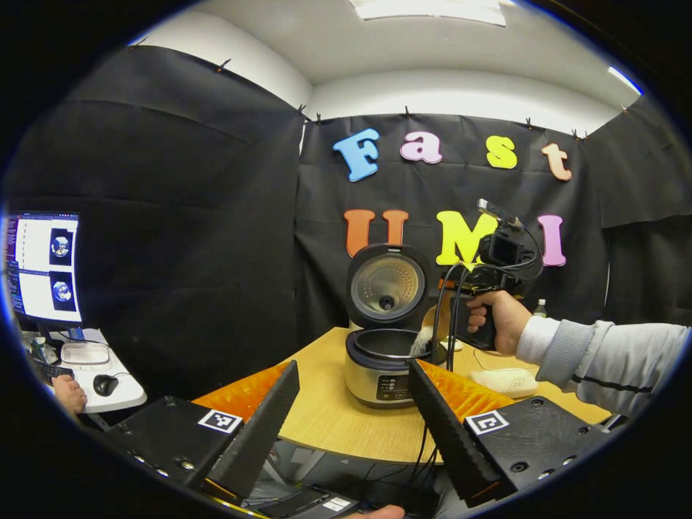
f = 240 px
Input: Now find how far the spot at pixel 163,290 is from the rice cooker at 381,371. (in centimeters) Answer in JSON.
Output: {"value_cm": 78.9}
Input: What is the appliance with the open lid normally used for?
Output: Cooking rice
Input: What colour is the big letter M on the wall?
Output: Yellow
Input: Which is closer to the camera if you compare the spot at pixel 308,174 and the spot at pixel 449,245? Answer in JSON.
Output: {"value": "spot at pixel 449,245"}
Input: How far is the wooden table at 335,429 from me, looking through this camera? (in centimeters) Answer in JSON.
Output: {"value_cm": 32.8}
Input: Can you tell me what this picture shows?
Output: A fisheye view past two gripper jaws shows an open rice cooker on a wooden table, a person's hand holding a black device beside it, and colourful letters on a black curtain behind.
